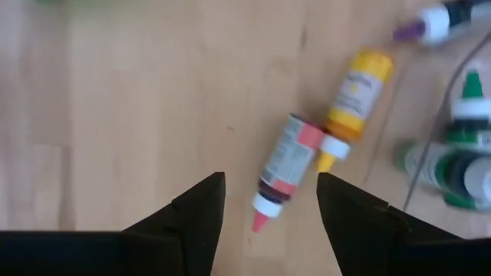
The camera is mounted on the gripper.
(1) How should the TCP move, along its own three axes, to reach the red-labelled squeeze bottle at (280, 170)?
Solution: right by 0.7 inches, down by 1.8 inches, forward by 4.1 inches
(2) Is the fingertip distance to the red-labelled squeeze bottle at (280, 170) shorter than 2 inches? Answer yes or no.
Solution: no
